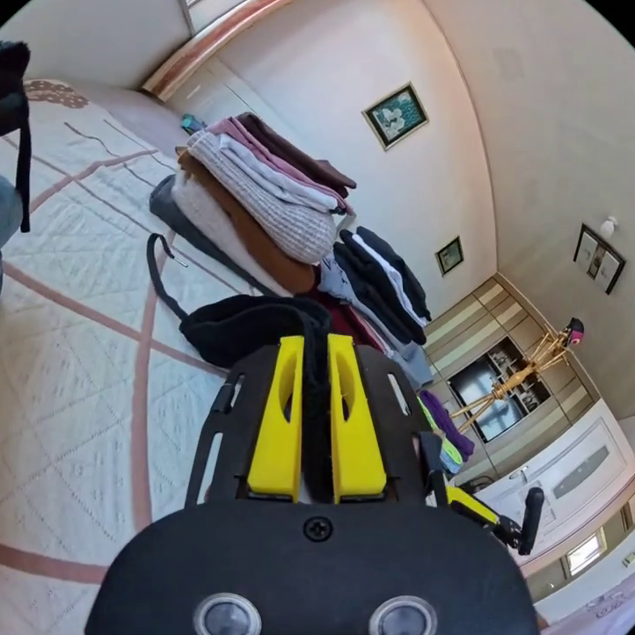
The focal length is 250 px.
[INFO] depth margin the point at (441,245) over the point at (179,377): 11.3 ft
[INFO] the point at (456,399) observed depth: 14.0 ft
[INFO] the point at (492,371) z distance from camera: 13.6 ft
